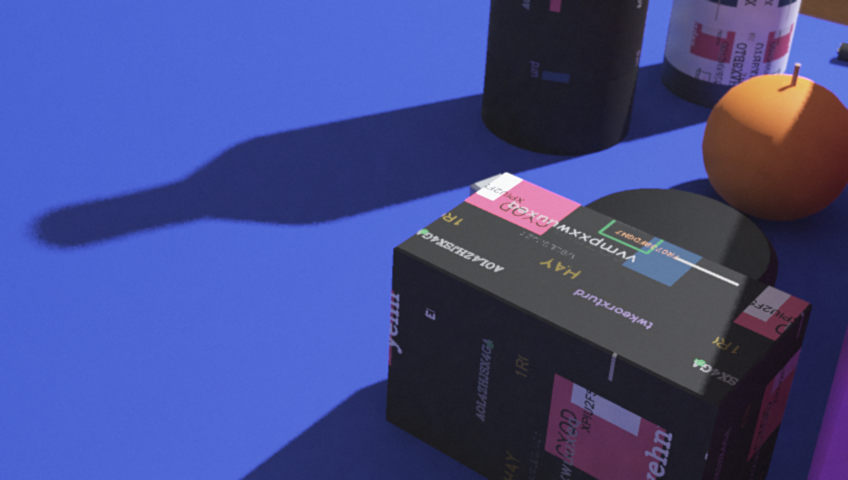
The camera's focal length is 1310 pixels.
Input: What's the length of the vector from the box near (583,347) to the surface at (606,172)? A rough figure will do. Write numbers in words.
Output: Twenty-four centimetres.
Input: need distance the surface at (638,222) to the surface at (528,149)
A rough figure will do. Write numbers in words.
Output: Twelve centimetres.
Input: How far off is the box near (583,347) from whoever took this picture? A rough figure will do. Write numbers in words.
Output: Forty centimetres.
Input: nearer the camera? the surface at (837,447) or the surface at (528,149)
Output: The surface at (837,447).
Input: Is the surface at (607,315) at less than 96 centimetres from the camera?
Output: Yes.
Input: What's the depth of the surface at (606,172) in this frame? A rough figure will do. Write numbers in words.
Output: Sixty-three centimetres.
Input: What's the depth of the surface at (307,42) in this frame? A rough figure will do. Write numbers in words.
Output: Seventy-three centimetres.
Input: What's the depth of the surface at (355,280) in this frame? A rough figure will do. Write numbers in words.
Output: Fifty-five centimetres.
